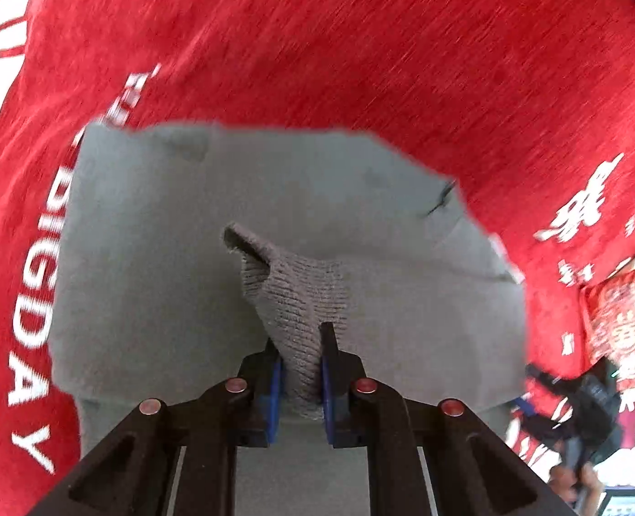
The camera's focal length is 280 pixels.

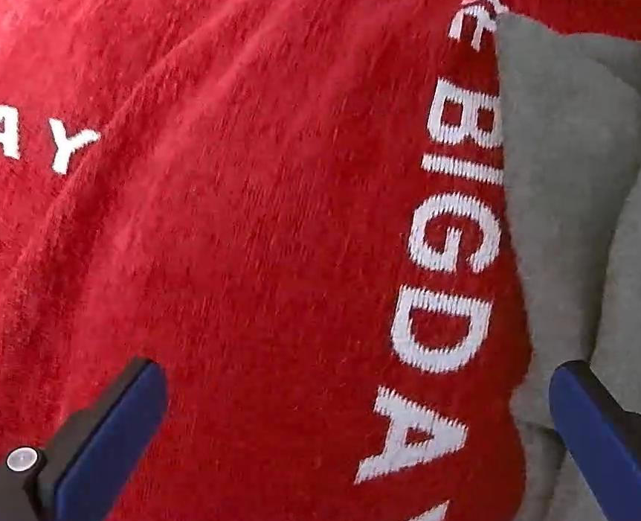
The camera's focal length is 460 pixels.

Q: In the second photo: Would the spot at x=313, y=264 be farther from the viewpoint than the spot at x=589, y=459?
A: yes
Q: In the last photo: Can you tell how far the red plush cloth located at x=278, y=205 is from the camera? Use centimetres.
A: approx. 16.5 centimeters
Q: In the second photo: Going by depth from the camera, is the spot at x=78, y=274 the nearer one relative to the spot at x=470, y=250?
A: no
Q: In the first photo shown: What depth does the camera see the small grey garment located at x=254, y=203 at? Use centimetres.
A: approx. 16.2 centimeters
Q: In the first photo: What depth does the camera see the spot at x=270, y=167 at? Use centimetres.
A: approx. 17.6 centimeters
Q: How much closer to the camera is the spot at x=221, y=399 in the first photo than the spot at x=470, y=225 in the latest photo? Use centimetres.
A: 8.5 centimeters
